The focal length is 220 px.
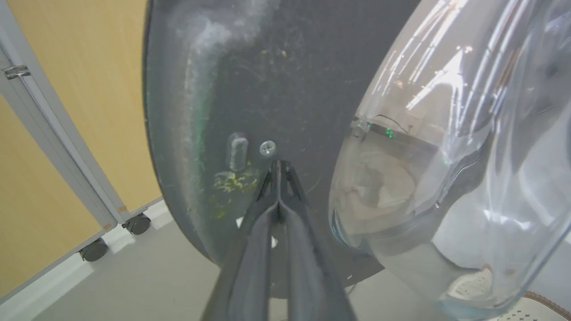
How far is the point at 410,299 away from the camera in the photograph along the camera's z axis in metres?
0.52
